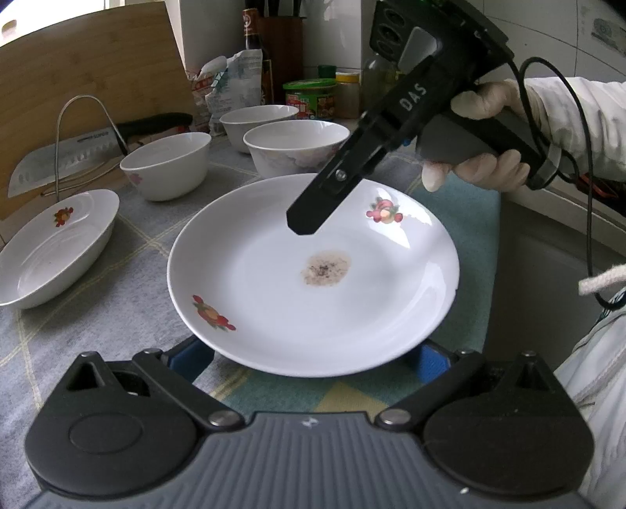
Which is nearer to the camera, would you say: the surface at column 127, row 92 or the surface at column 93, row 249?
surface at column 93, row 249
How much distance separates the camera from the surface at column 412, row 207, in cm?
20.2
If you stretched a string from the surface at column 465, row 227 straight to the surface at column 93, row 249, how long would it be, in cm?
32.8
How much larger is the depth of the surface at column 419, row 113 than that of the surface at column 320, row 491, in cm?
6.9
Which object has the greater depth, the surface at column 465, row 227 or the surface at column 191, row 388?
surface at column 465, row 227
